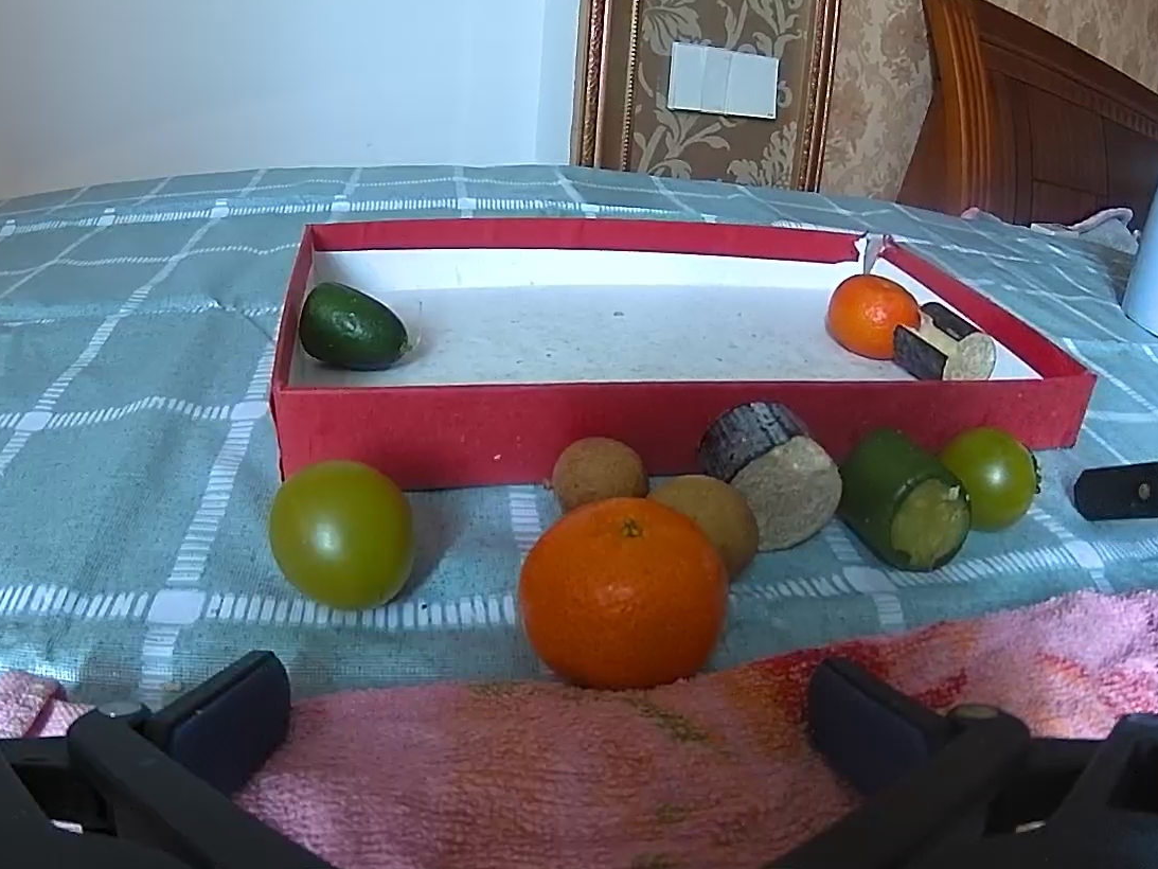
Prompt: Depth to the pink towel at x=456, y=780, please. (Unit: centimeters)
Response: 12.2 centimeters from the camera.

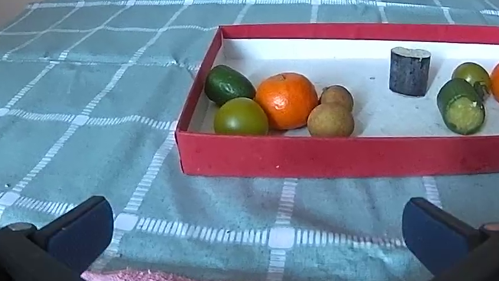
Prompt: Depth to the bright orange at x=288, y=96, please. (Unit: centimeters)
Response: 30.1 centimeters from the camera.

